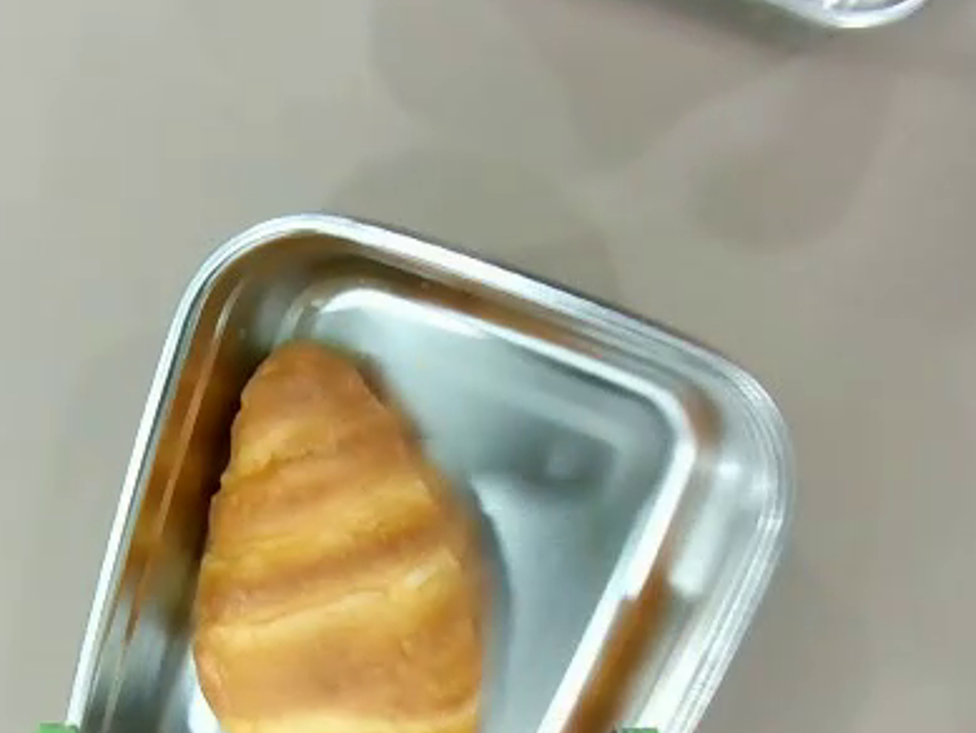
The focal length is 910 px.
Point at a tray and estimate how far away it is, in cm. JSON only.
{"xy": [620, 458], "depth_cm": 21.6}
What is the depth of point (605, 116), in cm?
20.3
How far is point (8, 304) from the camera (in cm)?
24.4
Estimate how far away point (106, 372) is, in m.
0.242
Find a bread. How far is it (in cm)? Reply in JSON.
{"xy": [342, 588], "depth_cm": 19.7}
